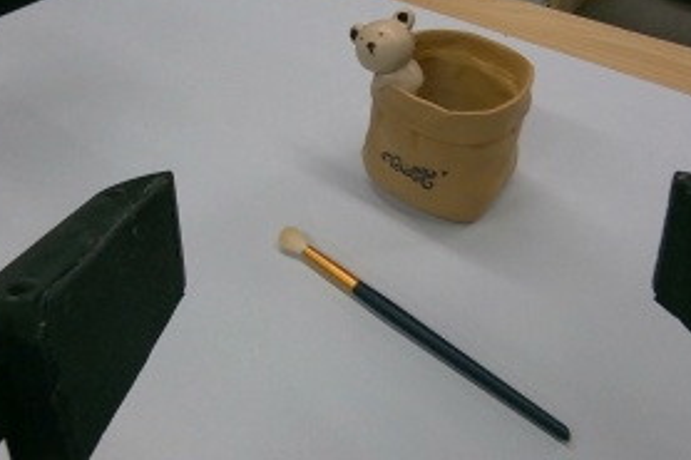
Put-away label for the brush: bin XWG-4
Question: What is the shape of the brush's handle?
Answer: Long, thin and straight

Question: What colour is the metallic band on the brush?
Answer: Gold

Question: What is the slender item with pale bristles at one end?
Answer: A makeup brush

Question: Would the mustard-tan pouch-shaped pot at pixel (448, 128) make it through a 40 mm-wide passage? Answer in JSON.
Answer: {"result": false}

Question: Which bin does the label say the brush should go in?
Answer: The brush should go in bin XWG-4.

